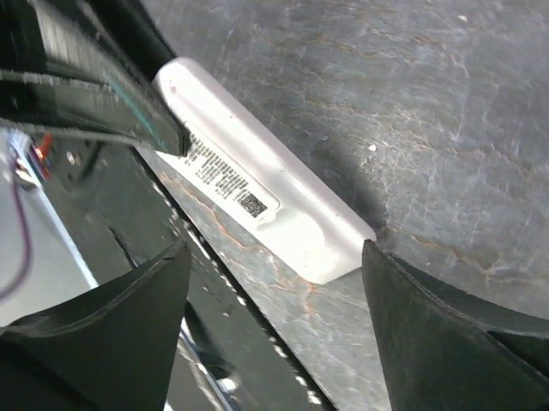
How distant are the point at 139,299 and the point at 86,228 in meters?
0.277

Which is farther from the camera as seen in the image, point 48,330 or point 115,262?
point 115,262

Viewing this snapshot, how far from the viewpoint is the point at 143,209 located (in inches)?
11.75

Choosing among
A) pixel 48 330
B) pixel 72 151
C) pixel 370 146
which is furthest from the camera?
pixel 72 151

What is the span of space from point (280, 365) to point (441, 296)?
0.170 metres

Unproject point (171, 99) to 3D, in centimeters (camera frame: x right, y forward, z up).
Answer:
(-4.3, 15.5, 4.4)

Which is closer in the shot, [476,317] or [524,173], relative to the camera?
[476,317]

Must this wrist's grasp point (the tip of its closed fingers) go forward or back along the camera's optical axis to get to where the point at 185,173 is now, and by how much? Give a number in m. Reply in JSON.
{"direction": "forward", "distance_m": 0.026}

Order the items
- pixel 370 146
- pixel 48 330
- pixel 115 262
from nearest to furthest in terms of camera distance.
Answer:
pixel 48 330 < pixel 370 146 < pixel 115 262

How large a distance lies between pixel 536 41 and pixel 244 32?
0.540 ft

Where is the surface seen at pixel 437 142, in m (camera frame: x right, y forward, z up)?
(0.081, 0.182, 0.031)

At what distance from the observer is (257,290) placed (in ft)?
0.795

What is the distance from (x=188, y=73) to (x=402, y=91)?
0.109m

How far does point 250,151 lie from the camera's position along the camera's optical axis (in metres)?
0.160

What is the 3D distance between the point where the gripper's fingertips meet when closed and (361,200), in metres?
0.075

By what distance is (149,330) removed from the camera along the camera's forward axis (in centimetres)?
10.3

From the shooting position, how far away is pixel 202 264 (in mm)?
268

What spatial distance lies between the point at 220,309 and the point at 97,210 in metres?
0.153

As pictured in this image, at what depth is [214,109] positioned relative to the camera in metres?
0.155

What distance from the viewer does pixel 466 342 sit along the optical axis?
0.218 ft

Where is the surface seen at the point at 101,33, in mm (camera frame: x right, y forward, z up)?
(-67, 143, 67)

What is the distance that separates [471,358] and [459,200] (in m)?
0.128

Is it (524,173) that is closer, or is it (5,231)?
(524,173)

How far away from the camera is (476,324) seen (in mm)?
66

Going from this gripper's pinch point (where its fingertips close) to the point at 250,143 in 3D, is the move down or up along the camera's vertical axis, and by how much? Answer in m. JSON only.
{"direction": "up", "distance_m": 0.044}

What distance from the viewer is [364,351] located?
20.5cm

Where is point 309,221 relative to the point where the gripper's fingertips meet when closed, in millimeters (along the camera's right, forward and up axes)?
(16, 23, 10)
